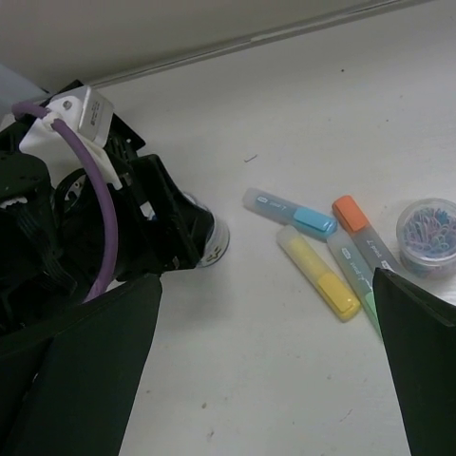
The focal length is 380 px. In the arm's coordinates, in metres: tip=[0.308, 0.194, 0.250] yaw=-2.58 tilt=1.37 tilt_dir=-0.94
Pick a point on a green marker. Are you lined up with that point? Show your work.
Green marker: pixel (348, 256)
Where the gripper would land if it went straight down: (362, 361)
Offset right in the picture ≈ -0.001 m
Offset up in the picture ≈ 0.096 m
Picture right, in the arm's axes = (cos(yaw), sin(yaw)) = (cos(-2.58), sin(-2.58)) = (-0.846, -0.533)
Picture up, in the arm's axes = (-sin(yaw), cos(yaw)) = (0.533, -0.846)
Move = offset right * picture right + offset up * picture up = -0.001 * (-0.846, -0.533) + 0.096 * (0.533, -0.846) = (0.052, -0.081) m
Goal = tip + move = (0.308, 0.194) + (0.052, -0.081) = (0.360, 0.113) m
Distance to move = sqrt(0.052^2 + (-0.081)^2) = 0.096 m
Lined up (within 0.02 m)? 0.096 >= 0.02, so no
